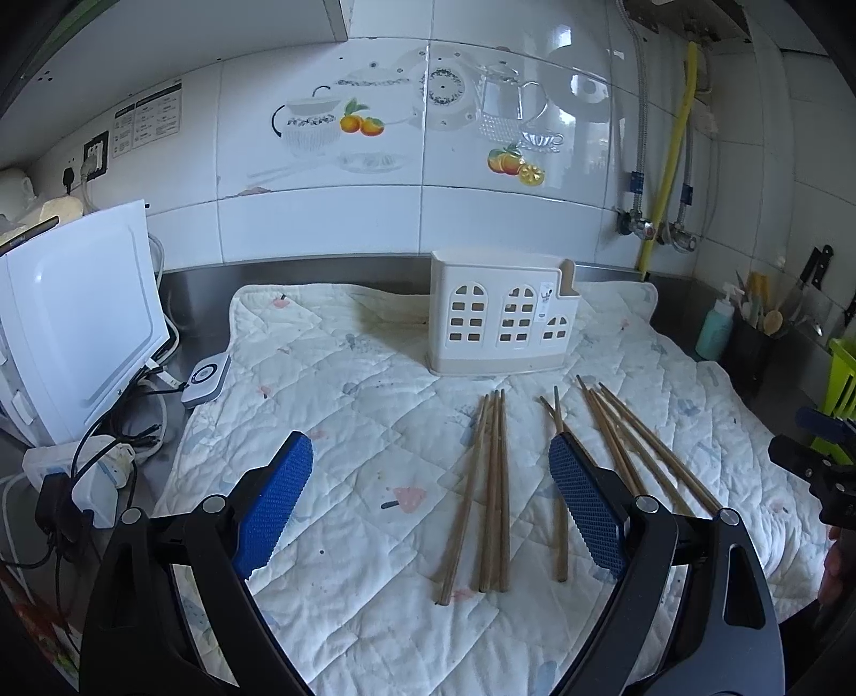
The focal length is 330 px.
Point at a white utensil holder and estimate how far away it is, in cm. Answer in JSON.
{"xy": [503, 310], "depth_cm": 37.5}
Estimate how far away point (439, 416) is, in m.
0.339
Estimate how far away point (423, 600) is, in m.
0.169
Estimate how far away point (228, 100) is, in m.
0.328
